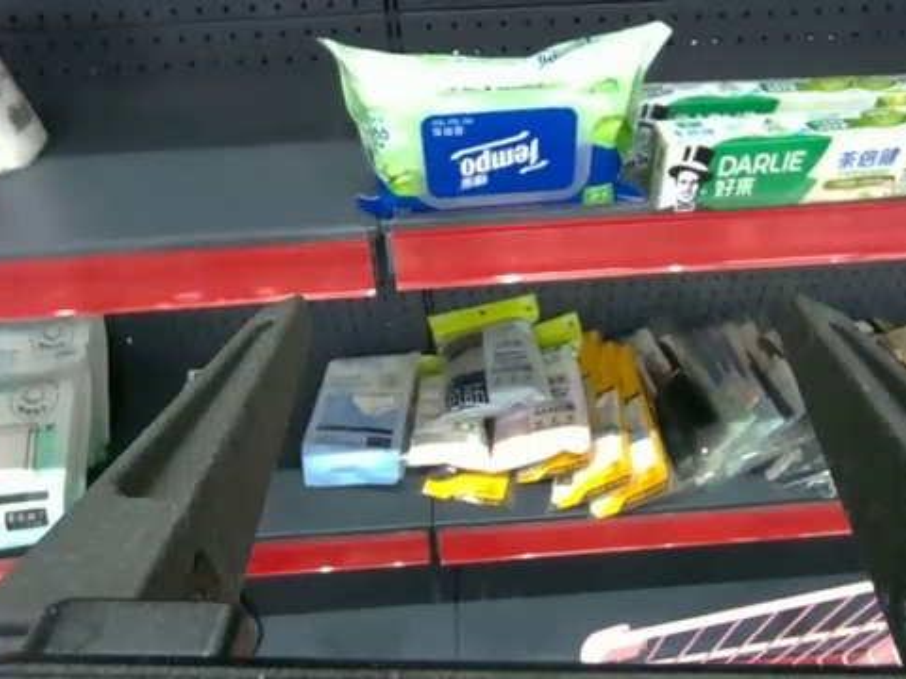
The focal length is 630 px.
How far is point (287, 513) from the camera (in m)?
0.740
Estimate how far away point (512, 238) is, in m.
0.409
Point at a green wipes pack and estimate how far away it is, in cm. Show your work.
Pixel: (489, 131)
Edge pixels: (360, 128), (637, 113)
Span in pixels = √((637 - 360)² + (128 - 113)²) = 277 px
True span ≈ 16.8 cm
Distance = focal length × true span / span in pixels = 630 × 16.8 / 277 = 38.2 cm
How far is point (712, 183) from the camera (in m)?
0.401
